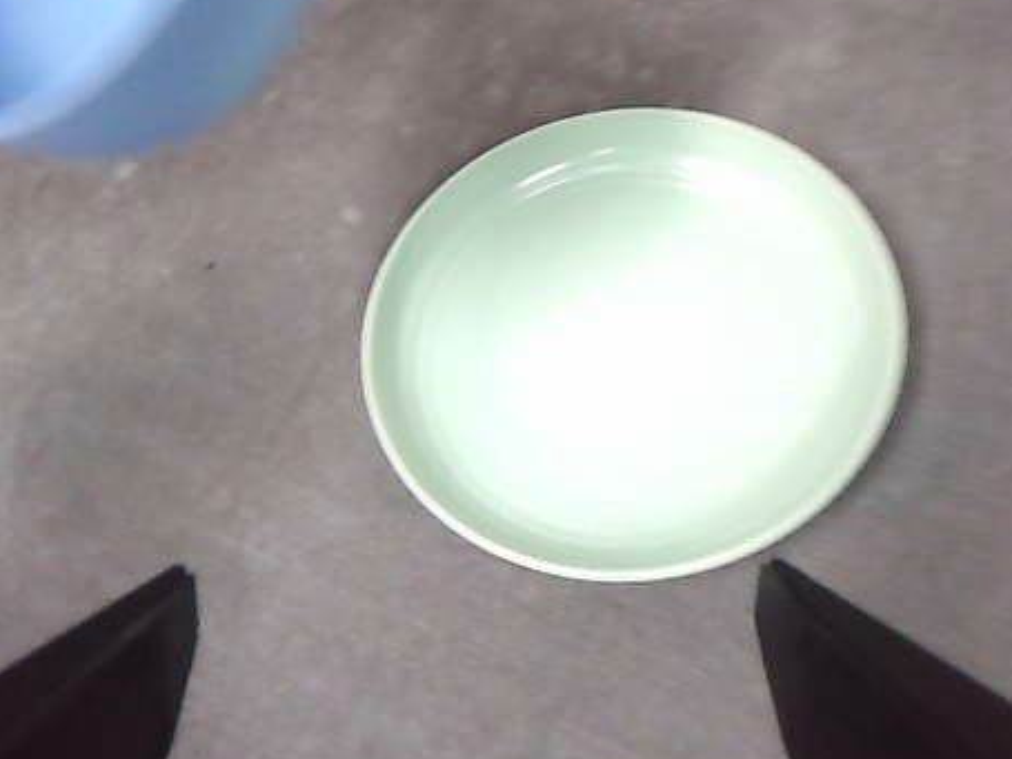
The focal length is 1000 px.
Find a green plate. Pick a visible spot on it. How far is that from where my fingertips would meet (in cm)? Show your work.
Where the fingertips would meet: at (484, 596), depth ≈ 12.3 cm
Green plate: at (639, 323), depth ≈ 40.1 cm
Forward = object depth - fingertip depth = 40.1 - 12.3 = 27.8 cm
Right of the fingertips ≈ 6.4 cm
Down from the fingertips ≈ -4.2 cm
Total distance = sqrt(forward^2 + right^2 + down^2) = sqrt(27.8^2 + 6.4^2 + (-4.2)^2) = 28.8 cm
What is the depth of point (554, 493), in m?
0.374
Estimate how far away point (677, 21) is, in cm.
47.2
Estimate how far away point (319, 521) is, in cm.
39.2
